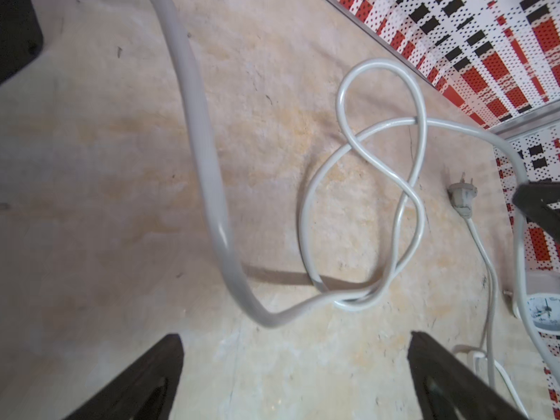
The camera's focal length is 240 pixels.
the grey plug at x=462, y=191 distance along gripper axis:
25.6 centimetres
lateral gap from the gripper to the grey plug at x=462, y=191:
Right 24.1 centimetres
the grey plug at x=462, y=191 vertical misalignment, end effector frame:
Down 4.4 centimetres
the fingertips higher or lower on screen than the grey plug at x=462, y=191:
Lower
